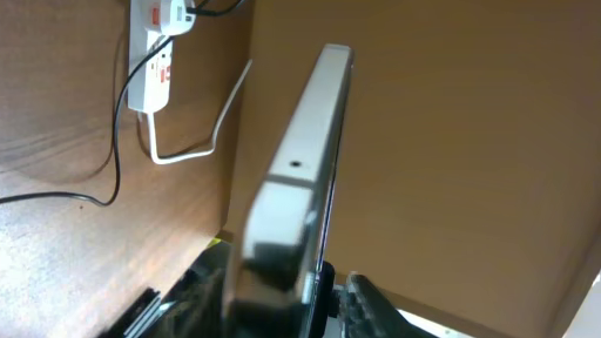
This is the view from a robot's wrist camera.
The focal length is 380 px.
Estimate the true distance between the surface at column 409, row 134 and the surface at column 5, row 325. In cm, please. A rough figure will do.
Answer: About 71 cm, straight-line.
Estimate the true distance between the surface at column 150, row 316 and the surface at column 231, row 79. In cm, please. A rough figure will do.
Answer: About 47 cm, straight-line.
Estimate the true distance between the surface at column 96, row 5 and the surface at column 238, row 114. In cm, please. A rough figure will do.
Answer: About 50 cm, straight-line.
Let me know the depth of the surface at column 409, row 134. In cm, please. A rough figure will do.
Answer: Maybe 79 cm.
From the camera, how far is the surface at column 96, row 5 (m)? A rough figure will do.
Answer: 0.38 m.
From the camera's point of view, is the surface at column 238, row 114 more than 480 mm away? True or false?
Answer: true
